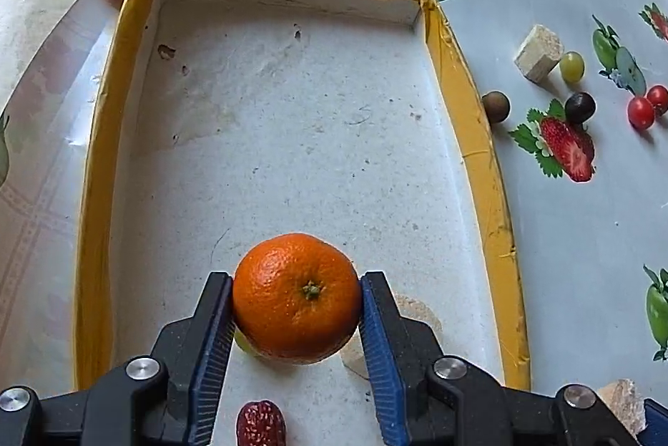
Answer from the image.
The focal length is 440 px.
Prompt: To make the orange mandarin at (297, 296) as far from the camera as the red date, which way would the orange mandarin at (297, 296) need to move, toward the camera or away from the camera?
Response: away from the camera

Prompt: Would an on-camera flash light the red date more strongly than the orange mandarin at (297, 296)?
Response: no

